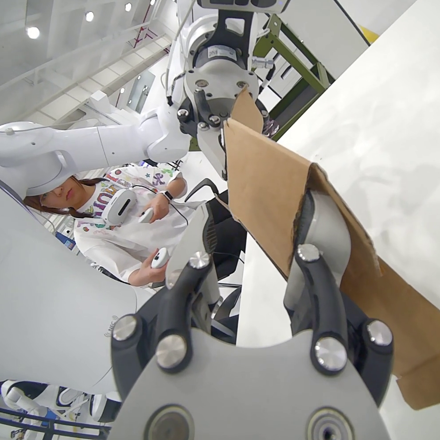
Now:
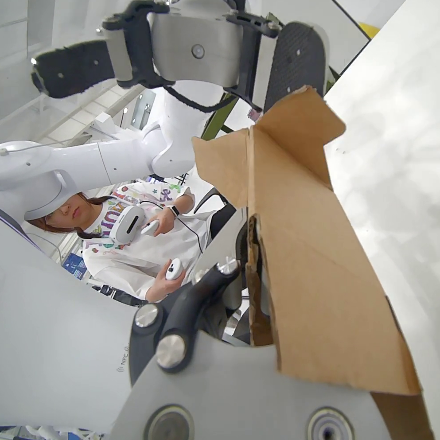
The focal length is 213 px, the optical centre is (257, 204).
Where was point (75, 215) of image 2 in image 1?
[69, 196]
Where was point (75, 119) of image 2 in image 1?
[70, 95]
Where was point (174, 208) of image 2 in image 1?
[167, 193]
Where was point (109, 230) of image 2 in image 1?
[101, 211]
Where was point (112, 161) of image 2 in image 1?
[111, 146]
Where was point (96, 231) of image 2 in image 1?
[88, 211]
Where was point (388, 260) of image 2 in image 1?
hidden
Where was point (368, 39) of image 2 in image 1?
[367, 45]
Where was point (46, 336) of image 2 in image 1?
[43, 300]
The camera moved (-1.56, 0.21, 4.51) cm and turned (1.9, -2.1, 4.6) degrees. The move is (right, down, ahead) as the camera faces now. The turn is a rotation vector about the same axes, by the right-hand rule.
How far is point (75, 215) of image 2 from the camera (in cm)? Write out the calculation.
Same point in image 1: (69, 196)
Lens distortion: too large to triangulate
Depth by eye ~ 73.3 cm
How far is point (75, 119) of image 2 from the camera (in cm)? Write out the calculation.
Same point in image 1: (70, 95)
Lens distortion: too large to triangulate
Depth by eye ~ 459.4 cm
